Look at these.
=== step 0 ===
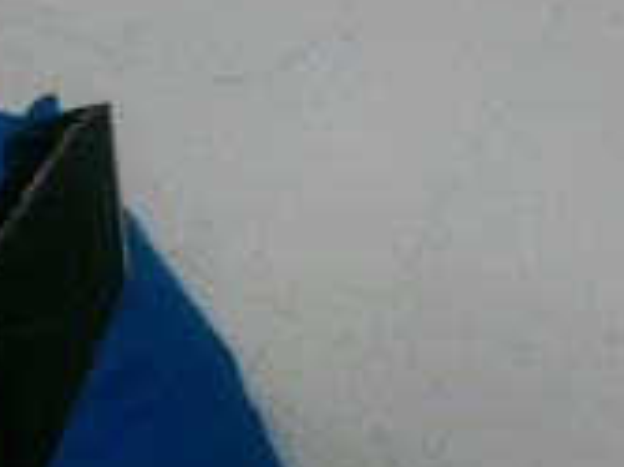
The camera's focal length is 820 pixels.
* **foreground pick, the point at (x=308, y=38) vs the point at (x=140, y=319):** the point at (x=140, y=319)
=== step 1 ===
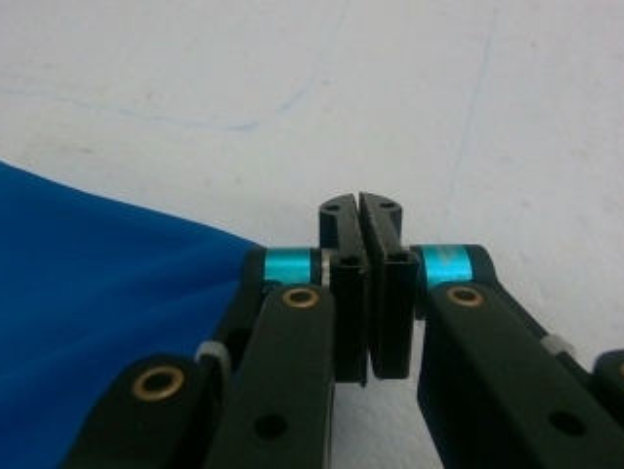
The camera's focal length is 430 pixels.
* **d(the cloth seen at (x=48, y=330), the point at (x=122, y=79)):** 13.4 cm
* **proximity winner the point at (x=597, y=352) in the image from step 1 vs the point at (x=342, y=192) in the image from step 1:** the point at (x=597, y=352) in the image from step 1
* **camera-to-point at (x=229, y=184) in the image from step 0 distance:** 24.6 cm
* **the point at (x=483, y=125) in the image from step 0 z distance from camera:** 24.0 cm
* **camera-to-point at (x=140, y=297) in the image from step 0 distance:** 21.6 cm
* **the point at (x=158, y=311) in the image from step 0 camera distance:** 21.3 cm
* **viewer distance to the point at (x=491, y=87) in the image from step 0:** 25.0 cm
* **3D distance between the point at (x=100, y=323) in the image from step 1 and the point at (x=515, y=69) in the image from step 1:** 18.7 cm
